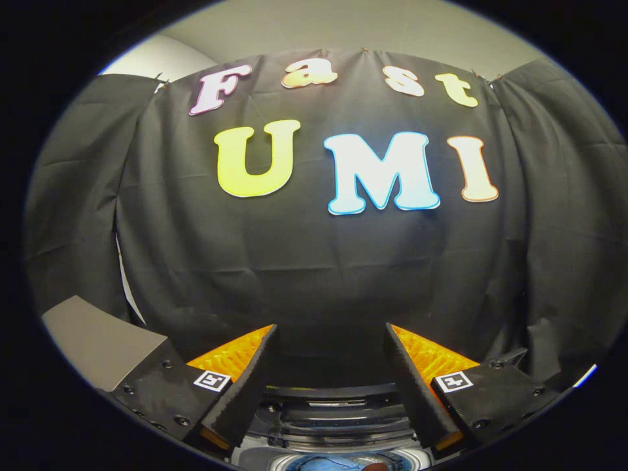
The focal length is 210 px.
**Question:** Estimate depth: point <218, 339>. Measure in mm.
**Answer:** 731 millimetres.

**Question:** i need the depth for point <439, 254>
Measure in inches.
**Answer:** 24.2 inches.

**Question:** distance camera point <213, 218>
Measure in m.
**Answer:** 0.711 metres.

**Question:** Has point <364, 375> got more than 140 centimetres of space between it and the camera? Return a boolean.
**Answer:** False

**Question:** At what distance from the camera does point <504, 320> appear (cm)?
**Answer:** 57.4 centimetres.

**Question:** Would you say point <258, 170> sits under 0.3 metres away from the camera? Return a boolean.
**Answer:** False

